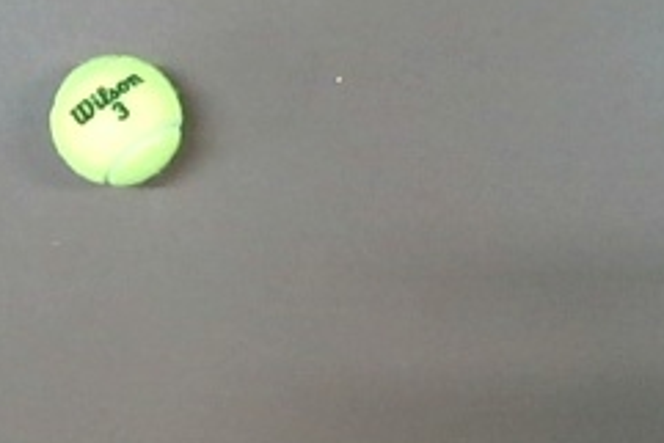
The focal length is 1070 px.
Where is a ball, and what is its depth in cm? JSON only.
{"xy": [117, 125], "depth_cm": 53.7}
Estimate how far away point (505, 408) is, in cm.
60.7
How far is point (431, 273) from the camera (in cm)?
60.1
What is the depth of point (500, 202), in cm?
59.6
